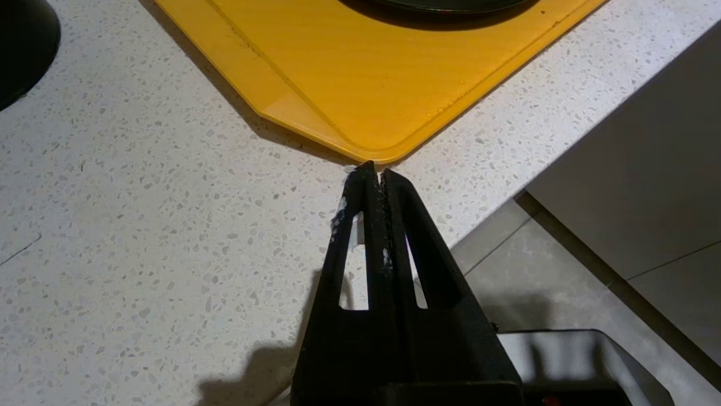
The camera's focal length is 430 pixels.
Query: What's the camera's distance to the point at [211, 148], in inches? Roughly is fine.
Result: 10
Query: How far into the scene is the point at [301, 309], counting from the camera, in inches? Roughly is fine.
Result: 9
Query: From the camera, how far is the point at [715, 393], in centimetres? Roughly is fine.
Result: 99
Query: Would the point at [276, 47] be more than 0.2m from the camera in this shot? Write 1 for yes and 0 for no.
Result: 1
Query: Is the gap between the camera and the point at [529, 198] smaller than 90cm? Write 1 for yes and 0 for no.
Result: 0
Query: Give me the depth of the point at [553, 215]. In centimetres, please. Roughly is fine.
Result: 114
